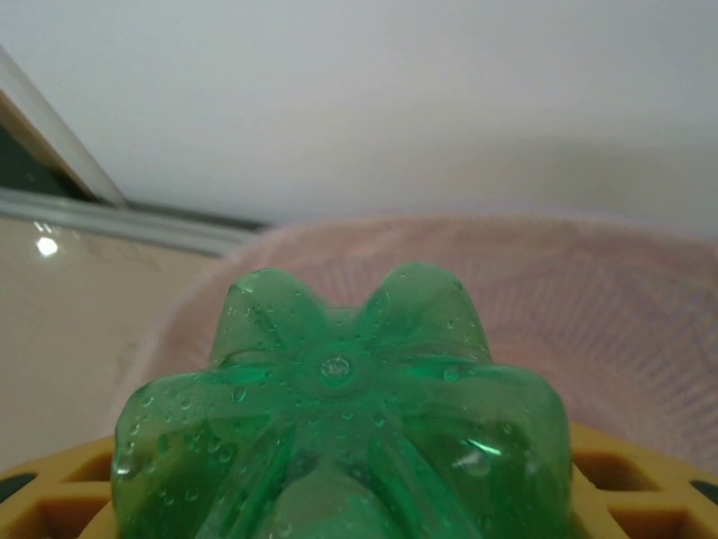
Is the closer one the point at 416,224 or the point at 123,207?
the point at 416,224

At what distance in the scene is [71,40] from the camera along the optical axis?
0.470 meters

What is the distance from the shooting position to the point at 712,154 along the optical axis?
0.365 metres

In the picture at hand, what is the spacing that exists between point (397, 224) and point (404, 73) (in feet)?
0.848

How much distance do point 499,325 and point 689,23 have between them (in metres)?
0.256

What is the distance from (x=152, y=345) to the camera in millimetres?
160

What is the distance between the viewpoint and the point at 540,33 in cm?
32.5

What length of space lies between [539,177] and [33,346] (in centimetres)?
60.2

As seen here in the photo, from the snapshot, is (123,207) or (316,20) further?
(123,207)

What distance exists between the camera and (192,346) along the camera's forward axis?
0.556ft

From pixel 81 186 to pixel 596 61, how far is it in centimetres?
74.4

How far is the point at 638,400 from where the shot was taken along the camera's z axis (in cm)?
22.4

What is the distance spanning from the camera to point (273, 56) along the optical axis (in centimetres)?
41.1

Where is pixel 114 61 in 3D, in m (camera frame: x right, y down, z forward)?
(-0.262, -0.223, 0.475)

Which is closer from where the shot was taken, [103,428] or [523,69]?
[523,69]

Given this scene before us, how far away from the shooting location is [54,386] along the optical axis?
0.489 m

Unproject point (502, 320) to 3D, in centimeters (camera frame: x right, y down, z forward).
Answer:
(6.9, 2.6, 21.0)

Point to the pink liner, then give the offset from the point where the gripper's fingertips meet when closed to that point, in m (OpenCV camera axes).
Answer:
(628, 327), offset (0.119, -0.007, 0.098)
